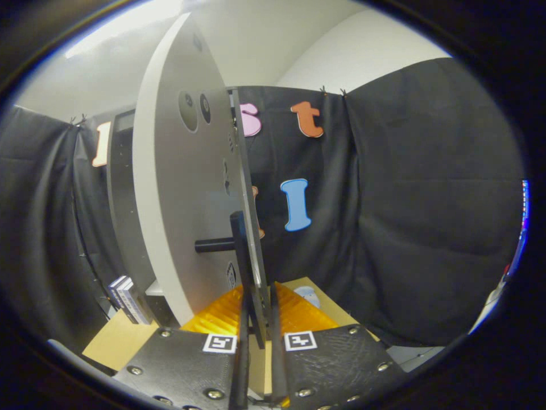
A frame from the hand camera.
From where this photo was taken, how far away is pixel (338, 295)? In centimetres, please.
117.3
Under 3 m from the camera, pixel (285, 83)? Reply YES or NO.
YES.
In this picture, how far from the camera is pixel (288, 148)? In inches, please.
37.7
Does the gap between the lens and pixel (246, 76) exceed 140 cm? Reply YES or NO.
YES.
